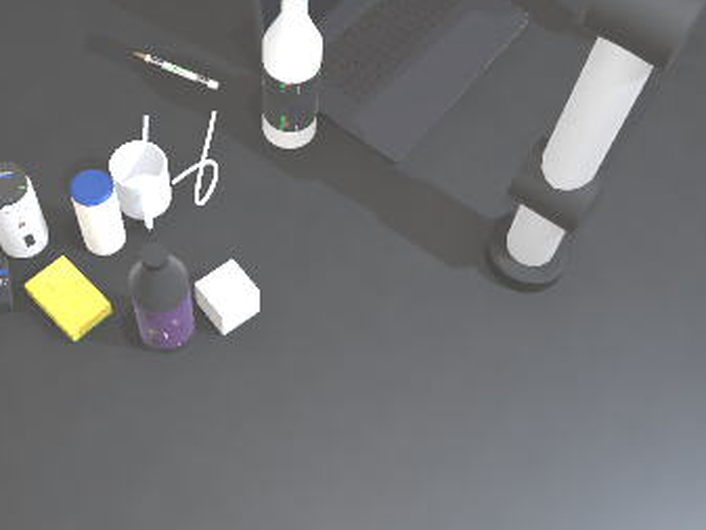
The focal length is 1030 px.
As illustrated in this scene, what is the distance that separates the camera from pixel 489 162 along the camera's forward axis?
1479 mm

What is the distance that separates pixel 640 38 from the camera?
998mm

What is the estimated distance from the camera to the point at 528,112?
1.53 meters

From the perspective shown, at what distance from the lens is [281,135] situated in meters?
1.44

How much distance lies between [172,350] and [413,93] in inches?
20.61

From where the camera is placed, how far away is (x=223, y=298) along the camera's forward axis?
1.28 metres

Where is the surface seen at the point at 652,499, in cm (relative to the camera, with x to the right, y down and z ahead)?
(36.3, 28.4, 126.5)

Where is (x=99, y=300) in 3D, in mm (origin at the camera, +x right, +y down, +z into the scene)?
(-318, 44, 1296)

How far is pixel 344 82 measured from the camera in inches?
59.41

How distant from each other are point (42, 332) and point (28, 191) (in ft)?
0.59

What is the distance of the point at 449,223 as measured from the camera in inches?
56.13

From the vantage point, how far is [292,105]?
137.4cm

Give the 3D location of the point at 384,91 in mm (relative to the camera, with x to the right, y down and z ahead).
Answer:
(46, -255, 1509)

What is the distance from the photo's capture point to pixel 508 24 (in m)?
1.59

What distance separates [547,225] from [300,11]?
1.310 ft
